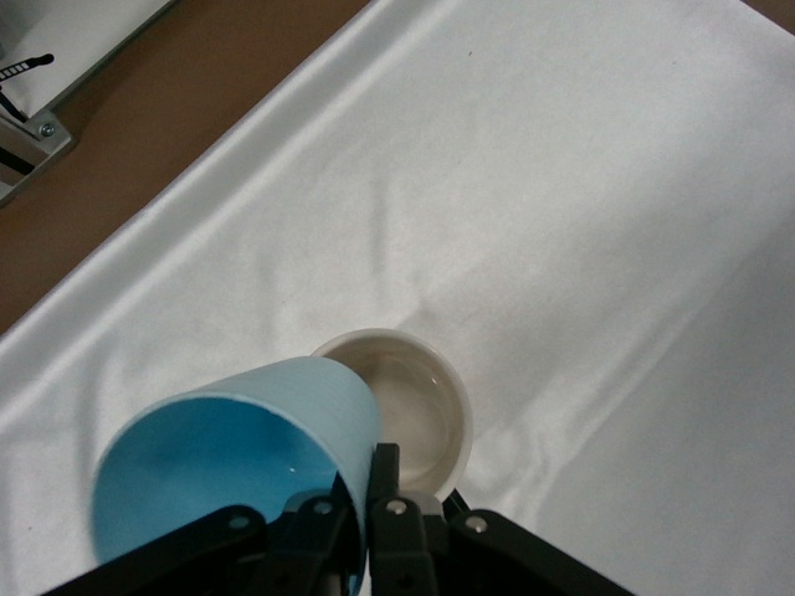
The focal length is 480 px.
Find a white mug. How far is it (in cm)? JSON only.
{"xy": [422, 404], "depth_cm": 31.3}
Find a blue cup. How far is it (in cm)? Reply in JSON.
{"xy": [236, 466], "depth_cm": 18.6}
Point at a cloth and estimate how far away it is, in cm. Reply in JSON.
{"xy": [559, 186], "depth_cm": 33.9}
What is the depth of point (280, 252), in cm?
34.6
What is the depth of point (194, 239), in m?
0.351
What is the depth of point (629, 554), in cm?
29.1
